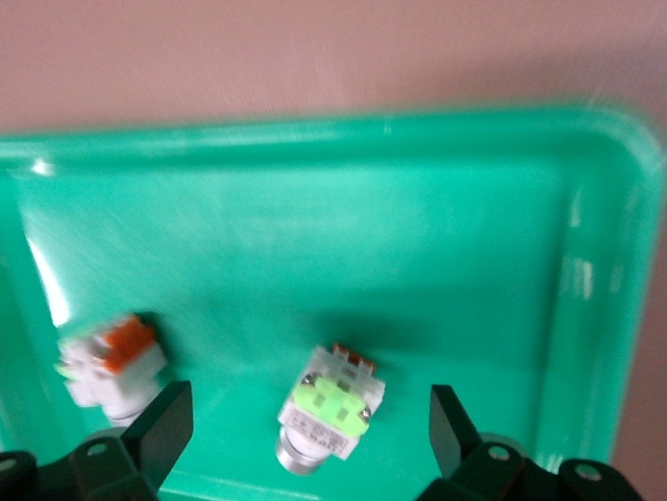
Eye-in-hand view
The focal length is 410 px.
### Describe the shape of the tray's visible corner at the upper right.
The corner is rounded.

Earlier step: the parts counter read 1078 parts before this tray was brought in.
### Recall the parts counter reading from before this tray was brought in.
1078 parts

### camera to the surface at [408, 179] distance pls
Around 169 mm.

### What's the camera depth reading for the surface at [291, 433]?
Around 192 mm.

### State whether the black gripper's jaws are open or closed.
Open

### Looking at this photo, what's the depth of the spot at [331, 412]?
Around 179 mm.

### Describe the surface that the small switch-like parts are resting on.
They are resting on the smooth inside of a green tray.

